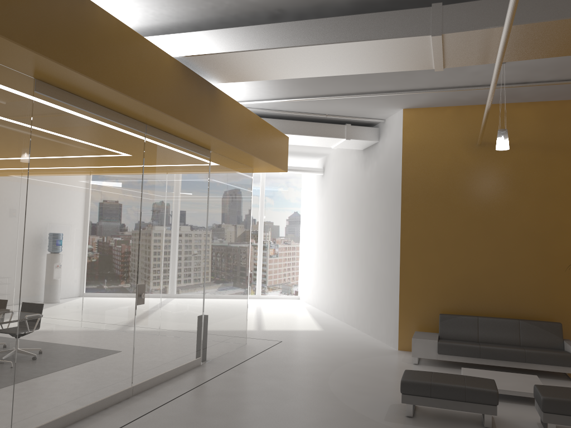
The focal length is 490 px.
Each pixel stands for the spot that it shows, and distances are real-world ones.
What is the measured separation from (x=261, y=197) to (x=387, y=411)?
1173 cm

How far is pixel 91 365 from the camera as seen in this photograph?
5.22m

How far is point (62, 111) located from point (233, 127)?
2889 millimetres

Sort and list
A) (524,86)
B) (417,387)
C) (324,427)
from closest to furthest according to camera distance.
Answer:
(324,427) → (417,387) → (524,86)

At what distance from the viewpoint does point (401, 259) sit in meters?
9.16

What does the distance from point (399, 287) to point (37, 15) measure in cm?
726

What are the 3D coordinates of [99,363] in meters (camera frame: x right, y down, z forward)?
(-2.01, 1.61, 5.34)

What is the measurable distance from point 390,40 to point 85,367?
4.64m

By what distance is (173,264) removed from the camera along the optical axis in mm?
6720

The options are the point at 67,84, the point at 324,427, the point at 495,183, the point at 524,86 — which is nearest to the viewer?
the point at 67,84

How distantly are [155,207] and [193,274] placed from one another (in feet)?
4.59

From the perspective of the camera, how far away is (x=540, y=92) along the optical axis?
810cm

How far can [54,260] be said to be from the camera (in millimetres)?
4711

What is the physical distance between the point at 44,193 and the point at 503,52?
14.8 feet

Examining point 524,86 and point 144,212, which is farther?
point 524,86

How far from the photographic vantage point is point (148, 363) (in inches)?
244

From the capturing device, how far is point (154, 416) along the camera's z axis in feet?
17.2

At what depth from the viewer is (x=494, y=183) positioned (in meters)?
8.74

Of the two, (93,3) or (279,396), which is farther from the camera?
(279,396)

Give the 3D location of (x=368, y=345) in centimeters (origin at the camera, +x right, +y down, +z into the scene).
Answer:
(159, 251, 944)

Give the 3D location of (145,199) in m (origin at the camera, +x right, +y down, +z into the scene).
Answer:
(-1.72, -0.18, 6.10)

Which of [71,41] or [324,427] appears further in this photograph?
[324,427]

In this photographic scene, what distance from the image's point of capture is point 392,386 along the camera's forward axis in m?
6.68
